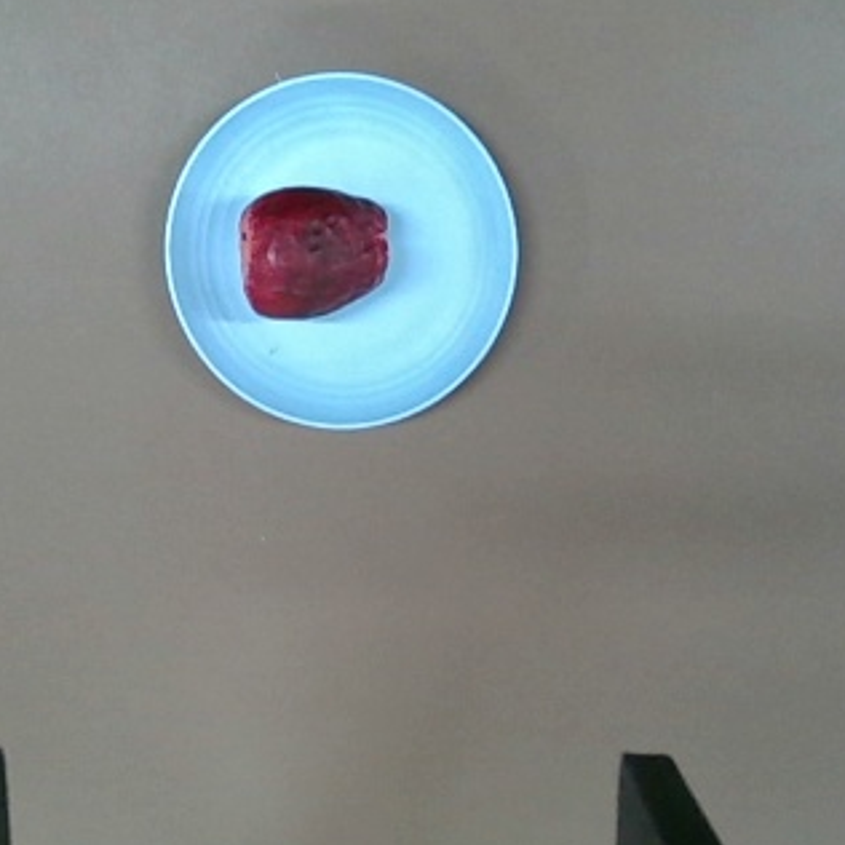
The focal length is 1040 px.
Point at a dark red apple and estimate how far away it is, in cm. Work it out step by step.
Position in the image: (311, 244)
Opposite edges: (242, 252), (389, 252)
Size in pixels = 389 - 242 = 147 px
Actual size ≈ 7.9 cm
Depth = focal length × actual size / size in pixels = 1040 × 7.9 / 147 = 55.9 cm
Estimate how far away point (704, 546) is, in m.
0.64
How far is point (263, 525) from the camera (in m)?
0.65
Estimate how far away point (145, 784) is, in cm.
69.0
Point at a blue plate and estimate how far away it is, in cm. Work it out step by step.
Position in the image: (365, 365)
Opposite edges: (216, 125), (466, 375)
Size in pixels = √((466 - 216)² + (375 - 125)²) = 354 px
Actual size ≈ 20.0 cm
Depth = focal length × actual size / size in pixels = 1040 × 20.0 / 354 = 58.8 cm
